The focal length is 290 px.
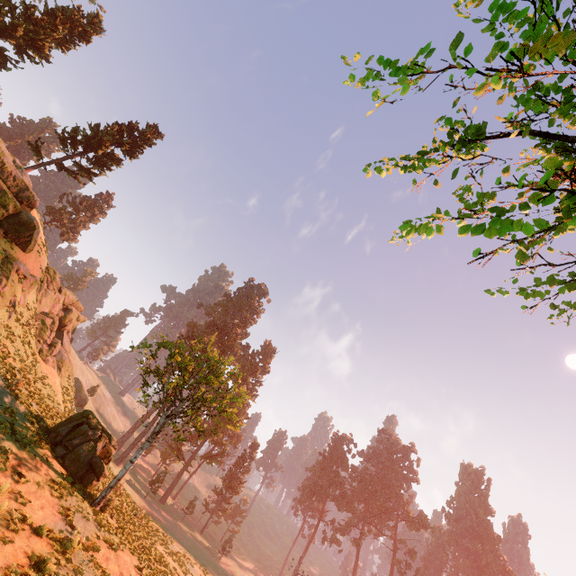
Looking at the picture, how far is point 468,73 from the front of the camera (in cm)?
328

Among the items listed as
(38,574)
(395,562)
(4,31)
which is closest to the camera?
(38,574)

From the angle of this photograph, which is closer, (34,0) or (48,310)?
(48,310)

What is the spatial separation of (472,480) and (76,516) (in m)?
89.6

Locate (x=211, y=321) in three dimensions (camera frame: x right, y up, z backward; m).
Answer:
(-14.53, -6.45, -55.03)

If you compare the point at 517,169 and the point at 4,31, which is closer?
the point at 517,169

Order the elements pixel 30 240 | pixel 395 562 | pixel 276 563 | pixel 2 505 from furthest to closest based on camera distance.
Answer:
pixel 276 563 > pixel 395 562 > pixel 30 240 > pixel 2 505

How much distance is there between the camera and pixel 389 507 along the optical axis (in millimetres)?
57812

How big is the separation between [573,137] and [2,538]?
16687mm

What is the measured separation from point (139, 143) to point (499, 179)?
36269mm

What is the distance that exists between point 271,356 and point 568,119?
6072 centimetres

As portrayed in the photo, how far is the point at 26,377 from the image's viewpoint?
66.2 feet

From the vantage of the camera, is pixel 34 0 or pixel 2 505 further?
pixel 34 0

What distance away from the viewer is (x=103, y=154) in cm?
3028

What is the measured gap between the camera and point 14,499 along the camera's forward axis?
9.94 metres

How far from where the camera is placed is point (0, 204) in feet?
60.3

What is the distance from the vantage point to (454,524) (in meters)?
66.2

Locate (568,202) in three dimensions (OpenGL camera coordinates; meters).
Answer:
(3.50, 1.06, -3.60)

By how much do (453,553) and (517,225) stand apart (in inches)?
3547

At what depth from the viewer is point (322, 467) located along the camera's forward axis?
198 feet

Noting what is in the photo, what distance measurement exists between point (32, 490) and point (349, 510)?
2509 inches

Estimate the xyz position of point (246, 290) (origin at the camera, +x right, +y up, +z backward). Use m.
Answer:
(-9.74, -0.52, -67.00)

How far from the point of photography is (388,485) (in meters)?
60.3
